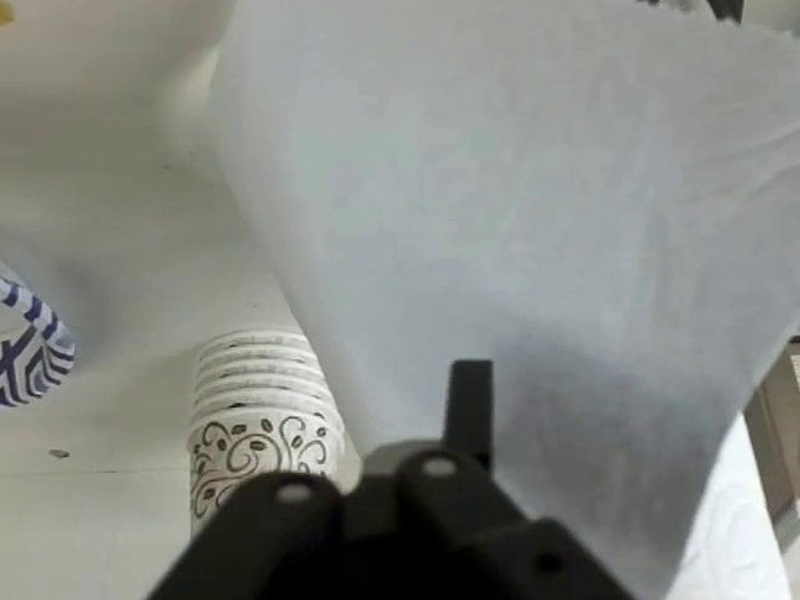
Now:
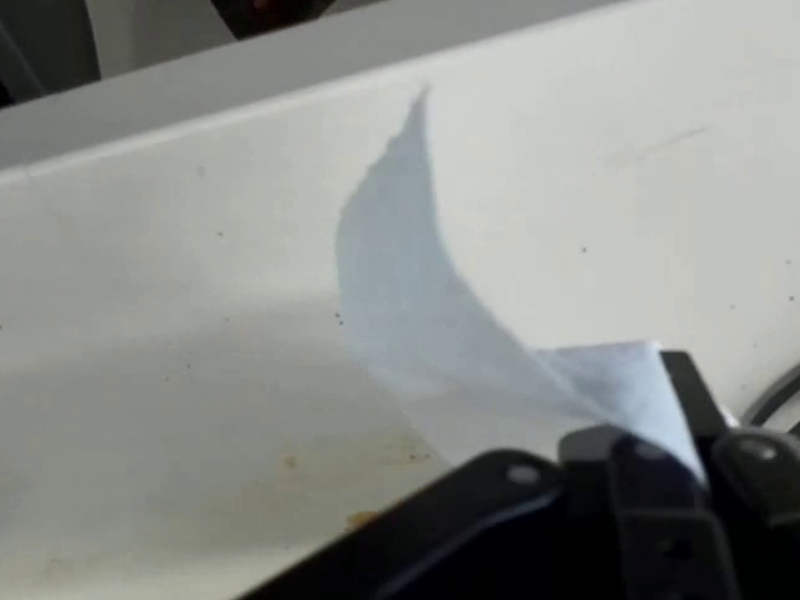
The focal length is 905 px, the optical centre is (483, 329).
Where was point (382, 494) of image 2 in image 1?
out of view
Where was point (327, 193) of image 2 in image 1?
out of view
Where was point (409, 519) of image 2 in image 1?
on the gripper
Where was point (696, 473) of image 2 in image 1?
on the gripper
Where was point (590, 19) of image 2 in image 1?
out of view
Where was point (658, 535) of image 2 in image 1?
on the gripper
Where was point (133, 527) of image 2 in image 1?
out of view
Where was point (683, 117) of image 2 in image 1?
out of view
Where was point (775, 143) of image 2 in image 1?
out of view
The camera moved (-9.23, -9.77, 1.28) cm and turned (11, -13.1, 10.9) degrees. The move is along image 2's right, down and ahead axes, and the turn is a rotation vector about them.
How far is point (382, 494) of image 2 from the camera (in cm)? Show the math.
Match in image 1: out of view, so can't triangulate
Depth by eye ~ 34.8 cm
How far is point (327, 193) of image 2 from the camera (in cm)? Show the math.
Match in image 1: out of view, so can't triangulate
Depth by eye ~ 24.9 cm
